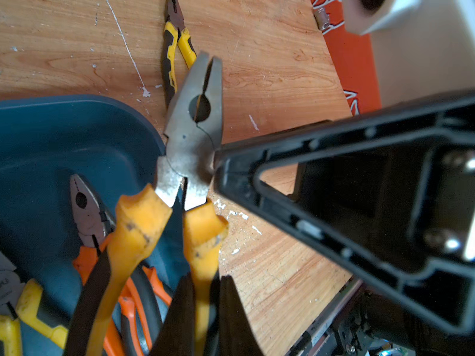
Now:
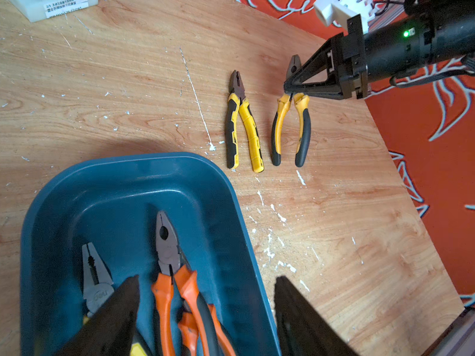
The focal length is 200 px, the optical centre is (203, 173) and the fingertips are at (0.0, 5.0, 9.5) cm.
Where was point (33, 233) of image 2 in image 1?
out of view
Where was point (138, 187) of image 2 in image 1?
[43, 148]
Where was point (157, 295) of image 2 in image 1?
[80, 270]
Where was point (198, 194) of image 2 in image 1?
[128, 151]
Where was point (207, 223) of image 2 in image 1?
[142, 183]
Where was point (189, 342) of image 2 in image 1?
[127, 310]
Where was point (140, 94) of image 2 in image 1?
[31, 22]
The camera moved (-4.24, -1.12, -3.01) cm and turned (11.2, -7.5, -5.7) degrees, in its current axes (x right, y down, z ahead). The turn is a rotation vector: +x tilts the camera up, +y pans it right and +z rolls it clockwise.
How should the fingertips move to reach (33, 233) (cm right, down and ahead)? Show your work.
In image 1: out of view, so can't triangulate
Estimated depth ≈ 12.5 cm
Right of the camera ≈ -10.6 cm
Down from the camera ≈ 3.6 cm
Offset = (right, down, depth) - fingertips = (-10.6, 3.6, 12.5) - (0.0, 5.0, 9.5) = (-10.6, -1.4, 3.0) cm
Between the fingers? no
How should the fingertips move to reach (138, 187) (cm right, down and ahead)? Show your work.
In image 1: (43, 148)
Lens distortion: small
With the camera's turn undone = (43, 148) rotated by (-11.2, 7.5, 5.7) degrees = (85, 175)
Disparity in x = 85 - 138 = -53 px
Pixels from centre = 85 - 203 = -118 px
Depth = (focal length × move right - pixels from centre × move ahead) / disparity = (200 × (-4.24) - (-118) × (-3.01)) / (-53) = (-848 - 355.18) / (-53) = -1203.18 / (-53) = 22.7 cm
Right of the camera = (x - centre x) × depth / focal length = (138 - 203) × 22.7 / 200 = -7.4 cm
Down from the camera = (y - centre y) × depth / focal length = (187 - 173) × 22.7 / 200 = 1.6 cm
Offset = (right, down, depth) - fingertips = (-7.4, 1.6, 22.7) - (0.0, 5.0, 9.5) = (-7.4, -3.4, 13.2) cm
Between the fingers? no
